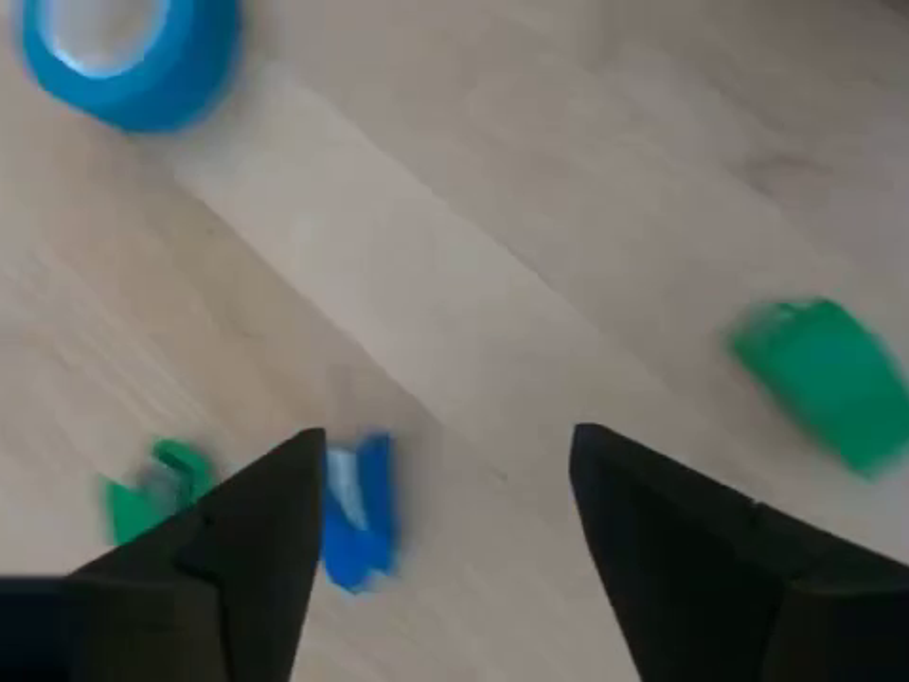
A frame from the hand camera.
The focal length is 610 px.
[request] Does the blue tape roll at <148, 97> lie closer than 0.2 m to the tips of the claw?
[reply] yes
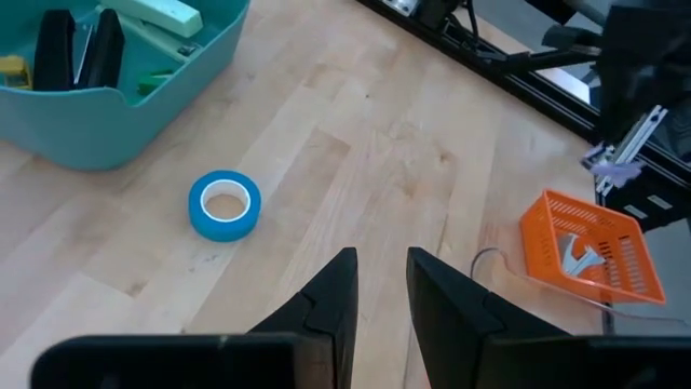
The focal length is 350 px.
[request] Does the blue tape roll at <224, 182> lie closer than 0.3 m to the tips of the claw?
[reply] yes
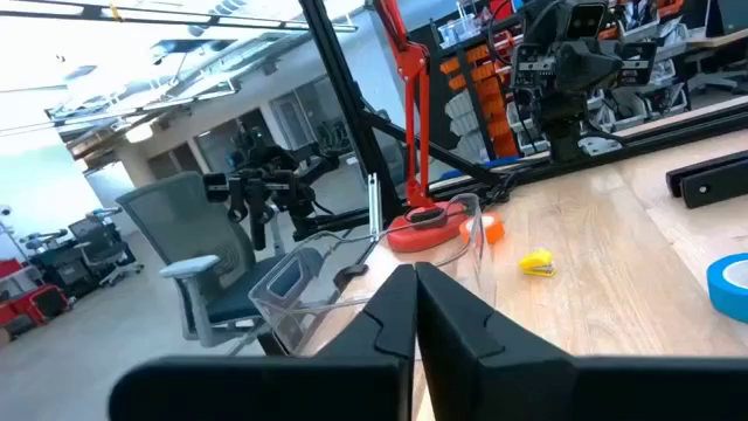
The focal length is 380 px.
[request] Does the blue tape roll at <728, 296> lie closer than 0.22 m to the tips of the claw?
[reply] no
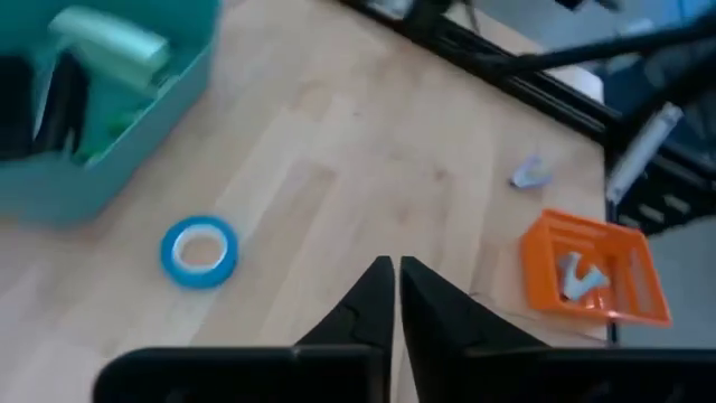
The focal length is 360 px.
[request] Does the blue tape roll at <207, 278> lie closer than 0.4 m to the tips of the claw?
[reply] yes
